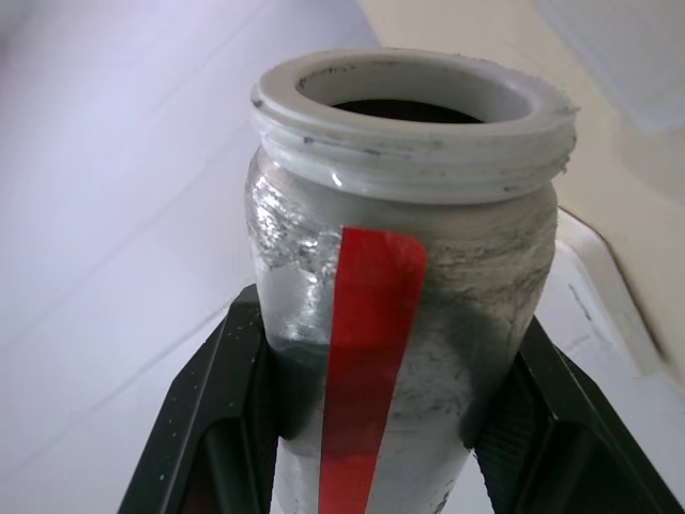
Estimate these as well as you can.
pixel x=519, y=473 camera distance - 6.5 centimetres.
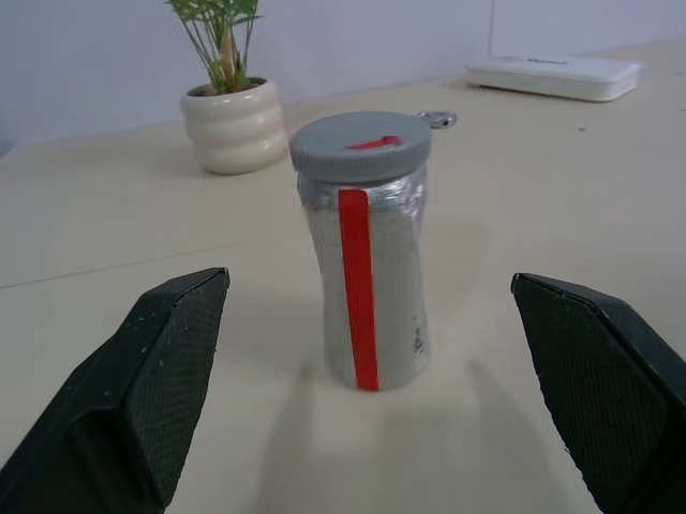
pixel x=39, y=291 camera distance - 26.9 centimetres.
